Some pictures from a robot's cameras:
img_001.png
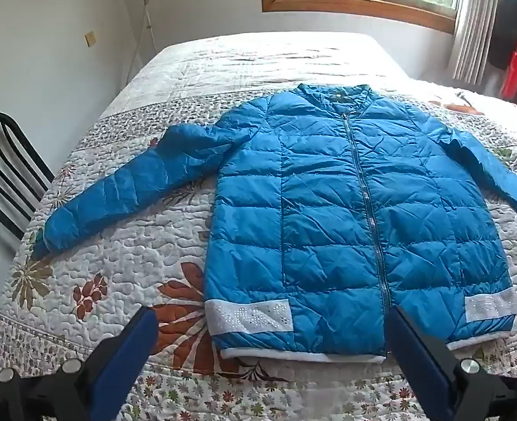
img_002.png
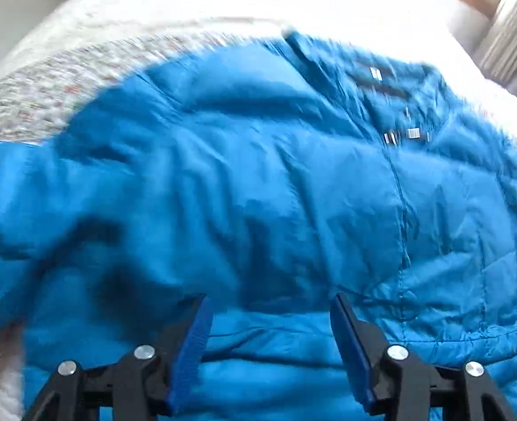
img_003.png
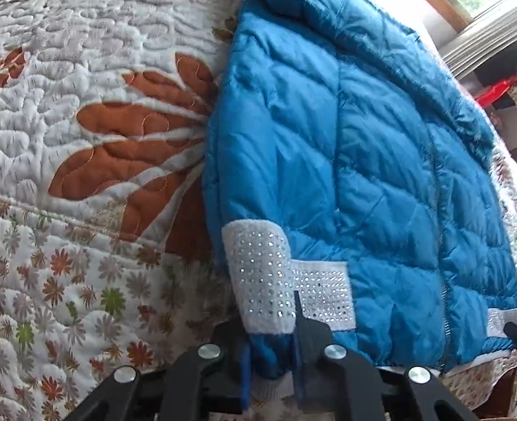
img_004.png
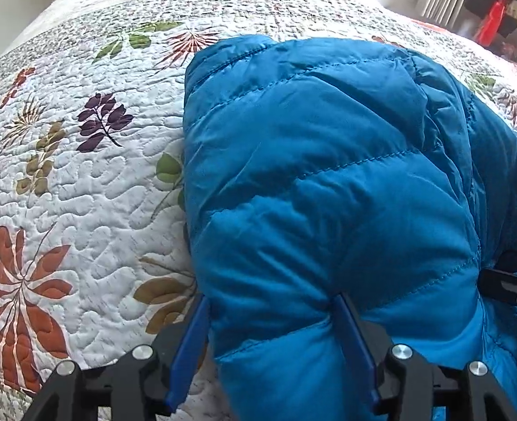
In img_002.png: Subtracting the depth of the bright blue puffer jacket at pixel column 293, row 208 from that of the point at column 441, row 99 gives 0.087 metres.
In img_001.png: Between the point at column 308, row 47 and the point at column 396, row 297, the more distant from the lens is the point at column 308, row 47.
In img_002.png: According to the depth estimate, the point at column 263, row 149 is 0.166 metres from the camera.
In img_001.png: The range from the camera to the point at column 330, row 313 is 0.281 metres.
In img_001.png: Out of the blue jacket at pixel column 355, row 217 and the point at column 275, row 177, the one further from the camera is the point at column 275, row 177.
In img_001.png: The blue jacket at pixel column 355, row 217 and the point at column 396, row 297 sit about 0.126 metres from each other.
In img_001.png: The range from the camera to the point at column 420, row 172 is 0.400 metres.
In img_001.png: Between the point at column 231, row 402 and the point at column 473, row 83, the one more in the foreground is the point at column 231, row 402.
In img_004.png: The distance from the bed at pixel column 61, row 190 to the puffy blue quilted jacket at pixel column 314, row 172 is 0.219 metres.
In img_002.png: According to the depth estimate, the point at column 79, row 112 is 0.192 metres from the camera.
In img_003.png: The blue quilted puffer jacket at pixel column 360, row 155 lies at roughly 0.183 metres from the camera.
